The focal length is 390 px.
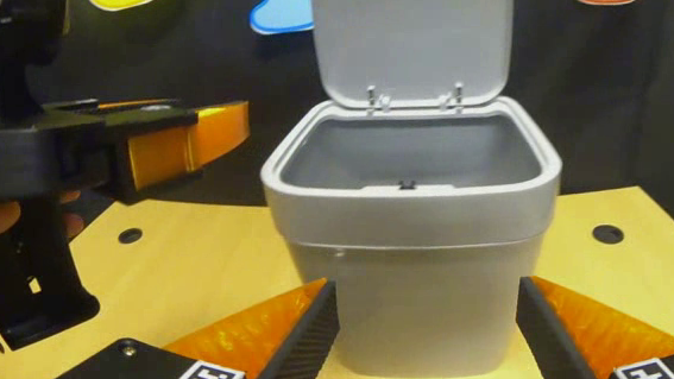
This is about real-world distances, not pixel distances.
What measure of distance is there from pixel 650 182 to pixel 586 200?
16.2 centimetres

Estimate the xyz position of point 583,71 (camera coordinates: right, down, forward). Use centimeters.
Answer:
(41.1, -21.6, 51.5)

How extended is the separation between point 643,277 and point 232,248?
2.206ft

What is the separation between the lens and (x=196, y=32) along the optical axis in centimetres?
56.5

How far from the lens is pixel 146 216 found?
77.0 centimetres

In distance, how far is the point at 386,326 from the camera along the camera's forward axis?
32.0 centimetres

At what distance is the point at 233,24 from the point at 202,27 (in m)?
0.061

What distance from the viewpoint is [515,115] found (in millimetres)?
340

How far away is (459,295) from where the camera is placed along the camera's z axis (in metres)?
0.283

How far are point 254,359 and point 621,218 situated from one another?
2.339 ft

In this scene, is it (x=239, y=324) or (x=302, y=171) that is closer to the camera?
(x=239, y=324)

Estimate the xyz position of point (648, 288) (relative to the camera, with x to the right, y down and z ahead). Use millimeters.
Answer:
(433, 195, 405)

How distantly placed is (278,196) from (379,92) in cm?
19.3

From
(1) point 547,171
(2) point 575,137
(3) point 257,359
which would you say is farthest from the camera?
(2) point 575,137

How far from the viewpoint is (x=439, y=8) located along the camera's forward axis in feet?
1.040

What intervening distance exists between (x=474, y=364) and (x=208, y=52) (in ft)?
2.074

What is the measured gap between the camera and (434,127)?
0.395 m

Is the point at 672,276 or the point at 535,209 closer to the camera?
the point at 535,209

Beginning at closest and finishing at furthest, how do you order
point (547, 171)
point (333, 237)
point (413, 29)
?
1. point (547, 171)
2. point (333, 237)
3. point (413, 29)

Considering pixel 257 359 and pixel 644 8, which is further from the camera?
pixel 644 8

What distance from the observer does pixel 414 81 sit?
1.234 ft

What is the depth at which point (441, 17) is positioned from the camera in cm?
32.2

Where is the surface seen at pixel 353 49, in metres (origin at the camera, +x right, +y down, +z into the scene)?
(0.013, -0.163, 0.368)
